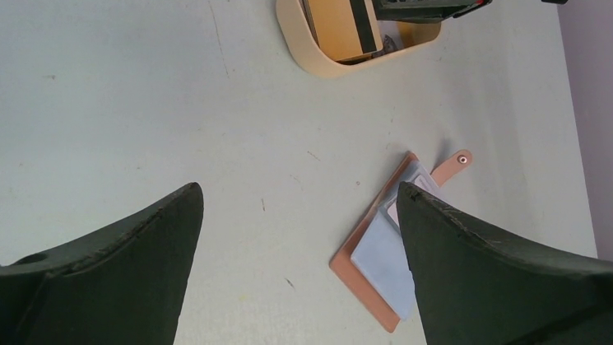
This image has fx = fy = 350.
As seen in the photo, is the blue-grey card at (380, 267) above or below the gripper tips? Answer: below
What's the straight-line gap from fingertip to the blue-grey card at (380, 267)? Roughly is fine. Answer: 22cm
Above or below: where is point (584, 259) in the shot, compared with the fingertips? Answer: below
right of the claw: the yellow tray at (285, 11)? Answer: no
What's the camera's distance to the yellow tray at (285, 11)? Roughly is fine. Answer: 31cm
